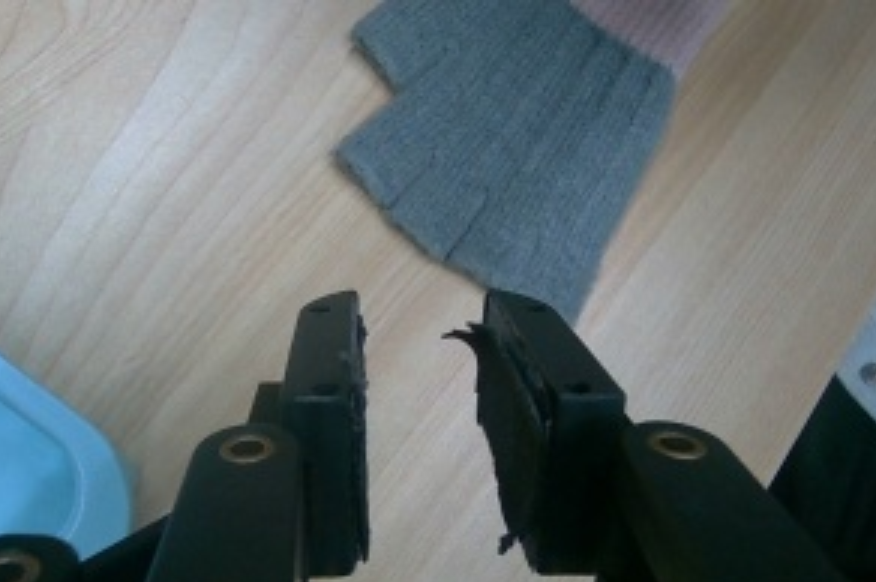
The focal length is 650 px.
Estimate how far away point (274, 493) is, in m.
0.068
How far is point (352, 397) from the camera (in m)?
0.086
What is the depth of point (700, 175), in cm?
23.9
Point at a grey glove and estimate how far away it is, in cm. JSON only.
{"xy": [523, 142], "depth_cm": 22.2}
